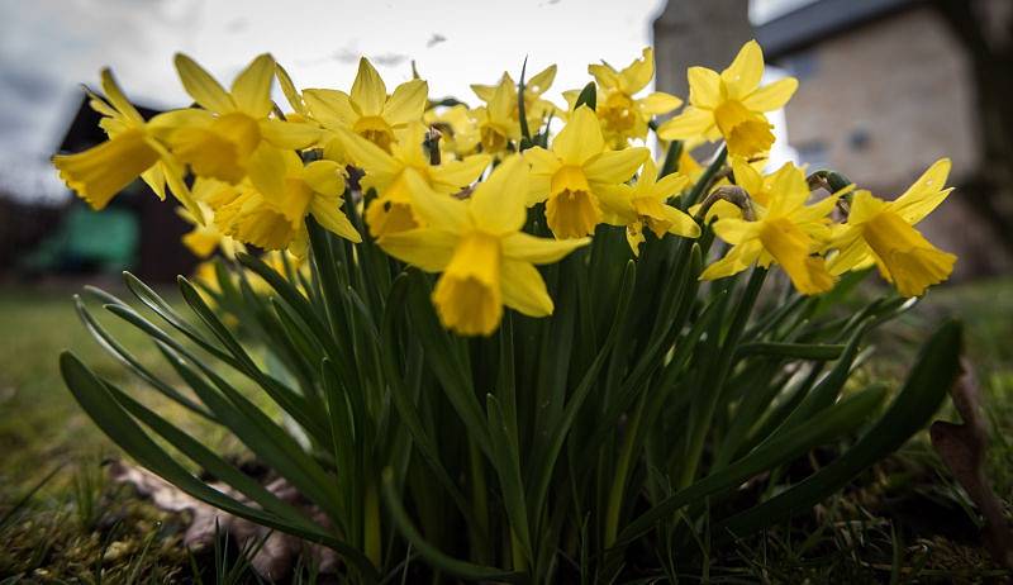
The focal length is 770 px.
the green leaf at (873, 441) span across: 0.9 centimetres
the daffodil petal at (540, 247) max extent: 2.5 centimetres
lens-to-green leaf at (873, 441) distance: 23.8 centimetres
